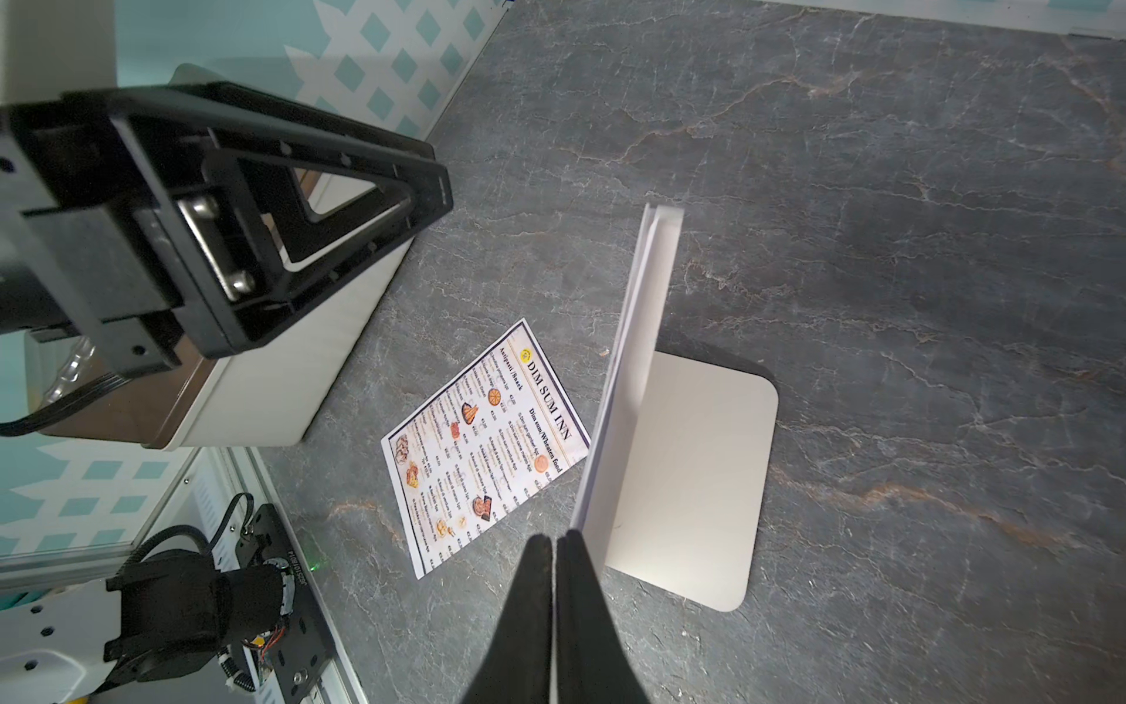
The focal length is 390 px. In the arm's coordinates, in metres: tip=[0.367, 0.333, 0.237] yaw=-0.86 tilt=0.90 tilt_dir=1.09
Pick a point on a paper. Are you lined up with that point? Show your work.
Paper: pixel (494, 436)
Going straight down, the gripper lands at: (685, 521)
Gap right in the image: about -0.168 m
Gap up in the image: about 0.065 m
Image right, in the arm's axes = (cos(yaw), sin(yaw)) = (cos(-0.86), sin(-0.86)) = (0.652, -0.758)
Image up, in the arm's axes = (-sin(yaw), cos(yaw)) = (0.758, 0.652)
Move = gap right * image right + gap up * image up = -0.168 * (0.652, -0.758) + 0.065 * (0.758, 0.652) = (-0.060, 0.170) m
Goal = tip + move = (0.367, 0.333) + (-0.060, 0.170) = (0.307, 0.503) m
Length of the move = sqrt((-0.060)^2 + 0.170^2) = 0.180 m
Lined up (within 0.02 m)? 0.180 >= 0.02, so no
